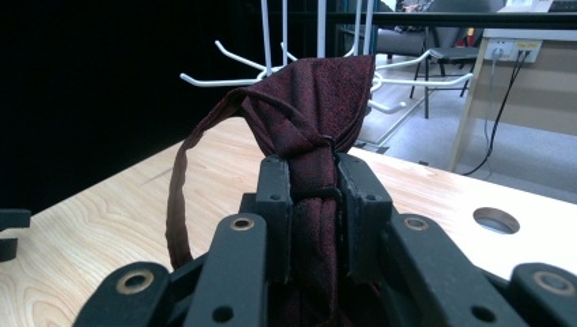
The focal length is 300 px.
### Is the point at (x=64, y=164) in front of the point at (x=328, y=188), as seen from the camera?
No

### Which one is more distant from the lens: the point at (x=421, y=241) or the point at (x=45, y=138)? Answer in a sentence.
That would be the point at (x=45, y=138).

### Which is the far one, the point at (x=324, y=233) or the point at (x=561, y=305)? Tell me briefly.
The point at (x=324, y=233), I'd say.

### What's the camera depth reading for the point at (x=466, y=109)? A rough figure will do. Answer in a sentence.
It's 138 cm away.

### I'm wondering how far the point at (x=421, y=241) is from the point at (x=324, y=233). A rough figure will do. Answer in a sentence.
It comes to 3 cm.

